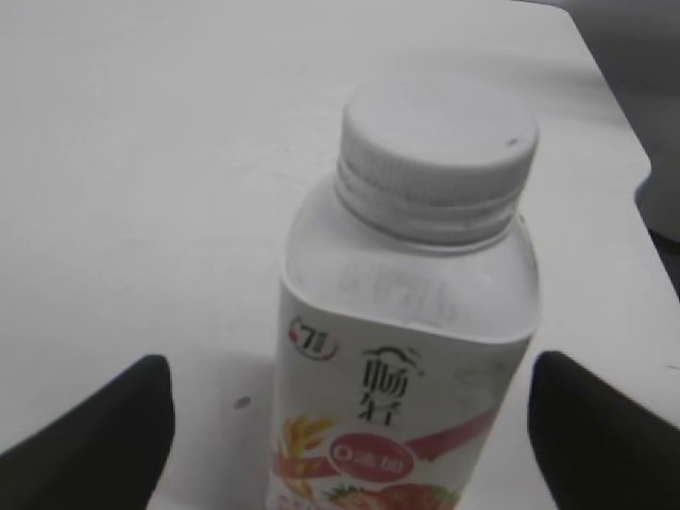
Prompt: Based on this photo, what's the distance between pixel (373,334) and pixel (49,43), in millimeters? Use a full sentence.
Response: Pixel (373,334) and pixel (49,43) sit about 426mm from each other.

Prompt: Estimate how far from the lens pixel (404,174) is. In millimeters, please. Use a full sentence.
Response: The camera sees pixel (404,174) at a depth of 92mm.

Prompt: Judging from the image, how far is pixel (390,492) from pixel (85,75), in millimeters? Use a full sentence.
Response: Pixel (390,492) and pixel (85,75) are 358mm apart.

Prompt: For this image, determine the depth of pixel (373,334). In millimeters, please. Use a full sentence.
Response: Along the camera's viewing axis, pixel (373,334) is 98mm out.

Prompt: How far does pixel (85,75) lie from the point of view of this shot, in millimeters? Use a full sentence.
Response: Relative to the camera, pixel (85,75) sits at a depth of 373mm.

Prompt: How far apart are pixel (659,293) and pixel (404,174) in real space, point to point, in millimeters? Use a full sentence.
Response: A string stretched from pixel (659,293) to pixel (404,174) would measure 208mm.

Prompt: What's the distance from my viewpoint to pixel (390,492), in millimeters? Use a full sentence.
Response: In this image, the depth of pixel (390,492) is roughly 130mm.

Prompt: Out of pixel (406,490) and pixel (49,43), which one is the farther away? Use a full sentence.
Response: Of pixel (406,490) and pixel (49,43), the one farther from the camera is pixel (49,43).

